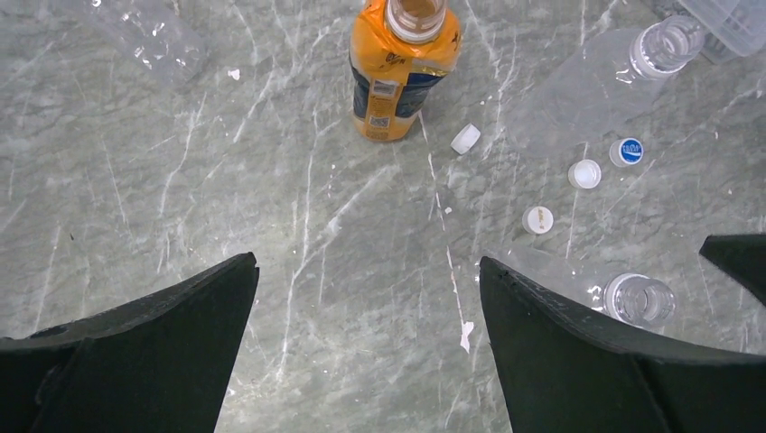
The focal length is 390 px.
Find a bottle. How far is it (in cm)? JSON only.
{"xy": [406, 33], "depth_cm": 20.6}
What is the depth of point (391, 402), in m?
0.403
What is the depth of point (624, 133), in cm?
43.5
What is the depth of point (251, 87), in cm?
39.6
